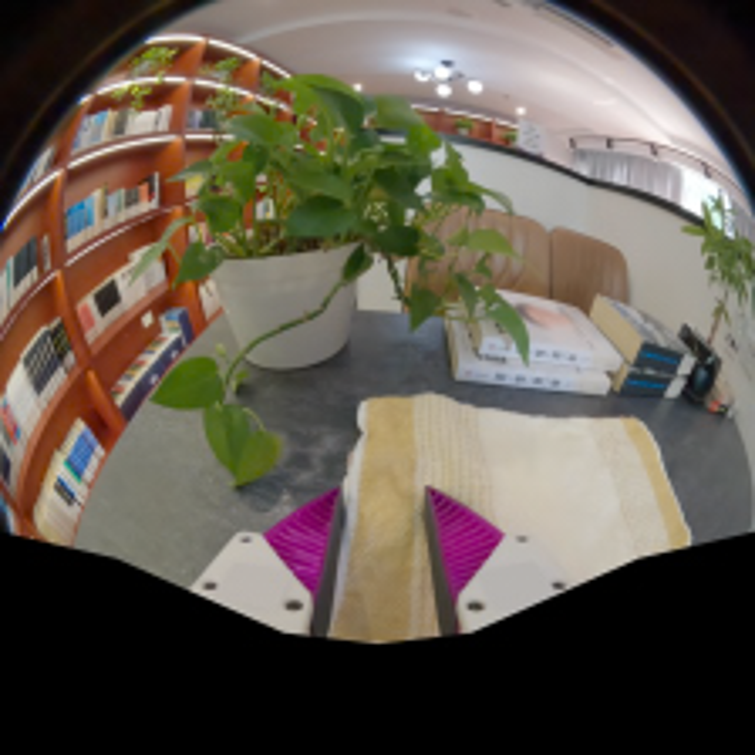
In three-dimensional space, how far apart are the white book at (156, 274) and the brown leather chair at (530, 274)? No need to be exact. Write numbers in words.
one hundred seventy-eight centimetres
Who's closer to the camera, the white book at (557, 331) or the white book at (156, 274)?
the white book at (557, 331)
